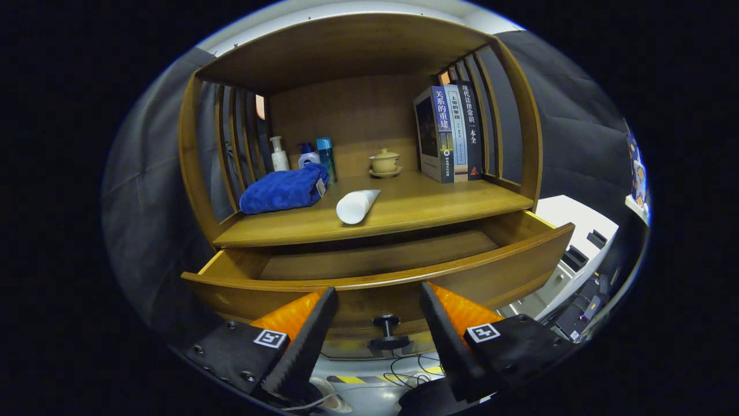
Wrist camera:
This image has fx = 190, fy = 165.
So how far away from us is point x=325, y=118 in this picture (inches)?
20.4
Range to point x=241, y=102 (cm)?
31.8
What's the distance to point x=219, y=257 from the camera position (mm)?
232
